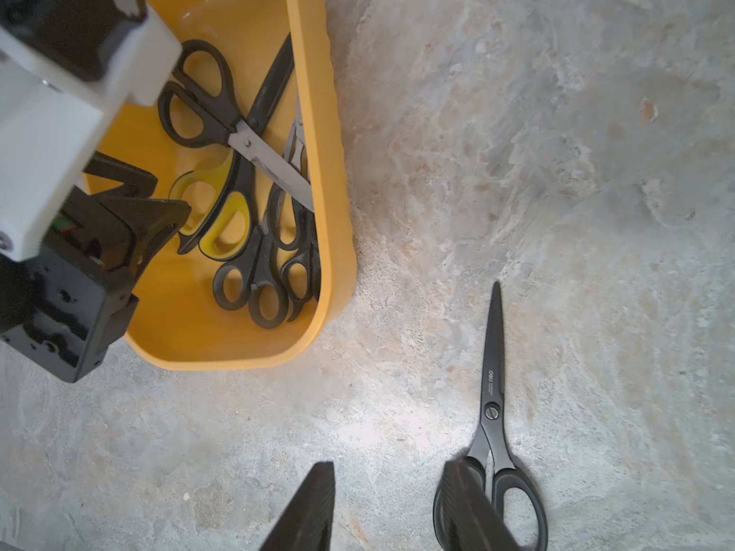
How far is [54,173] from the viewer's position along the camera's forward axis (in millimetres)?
124

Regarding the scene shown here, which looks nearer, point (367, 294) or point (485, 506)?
point (485, 506)

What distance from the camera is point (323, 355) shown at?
24.5 cm

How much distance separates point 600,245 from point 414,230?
0.108 meters

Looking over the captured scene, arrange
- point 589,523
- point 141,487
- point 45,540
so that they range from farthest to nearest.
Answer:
point 45,540 > point 141,487 > point 589,523

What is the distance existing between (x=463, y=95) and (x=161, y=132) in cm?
23.3

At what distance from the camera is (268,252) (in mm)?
241

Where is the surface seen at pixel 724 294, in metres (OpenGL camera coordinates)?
(0.186, -0.009, -0.153)

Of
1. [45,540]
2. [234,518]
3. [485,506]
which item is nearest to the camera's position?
[485,506]

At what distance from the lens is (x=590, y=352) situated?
17.7 cm

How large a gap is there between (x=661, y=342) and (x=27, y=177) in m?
0.294

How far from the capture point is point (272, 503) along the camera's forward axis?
10.85 inches

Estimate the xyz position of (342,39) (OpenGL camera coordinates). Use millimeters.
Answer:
(-16, 144, -219)

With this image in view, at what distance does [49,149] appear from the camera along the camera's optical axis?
0.122 m

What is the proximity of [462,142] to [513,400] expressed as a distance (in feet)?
0.508

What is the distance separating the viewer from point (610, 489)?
0.177 m

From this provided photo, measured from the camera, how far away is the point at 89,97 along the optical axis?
4.79 inches

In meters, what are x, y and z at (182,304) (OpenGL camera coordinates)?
(-0.141, -0.022, -0.255)

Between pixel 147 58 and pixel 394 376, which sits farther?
pixel 394 376

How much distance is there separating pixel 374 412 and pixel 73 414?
363mm

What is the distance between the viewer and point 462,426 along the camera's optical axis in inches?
8.21

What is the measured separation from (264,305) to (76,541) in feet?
1.347

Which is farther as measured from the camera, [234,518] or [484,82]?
[234,518]
